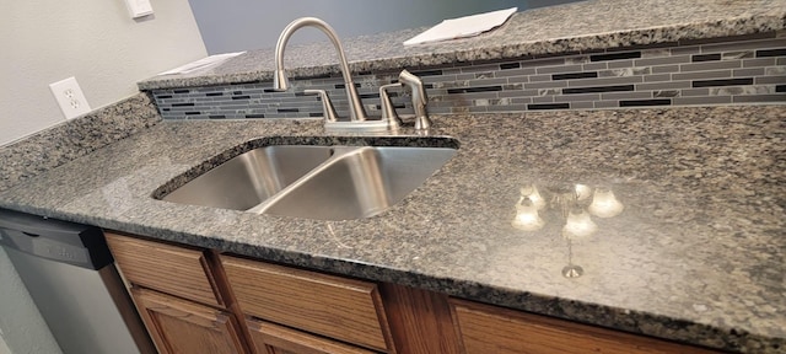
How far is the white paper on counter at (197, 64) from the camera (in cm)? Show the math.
Endpoints: (158, 75), (246, 51)
True size: about 30.6 cm
Size in pixels = sqrt((246 - 158)^2 + (75 - 51)^2) = 91 px
Focal length: about 520 px
Distance = focal length * true size / size in pixels = 520 * 30.6 / 91 = 174.9 cm
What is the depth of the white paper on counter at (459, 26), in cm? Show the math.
Endpoints: (405, 41), (505, 22)
True size: about 24.4 cm
Size in pixels = sqrt((505 - 405)^2 + (41 - 22)^2) = 102 px
Distance = focal length * true size / size in pixels = 520 * 24.4 / 102 = 124.4 cm
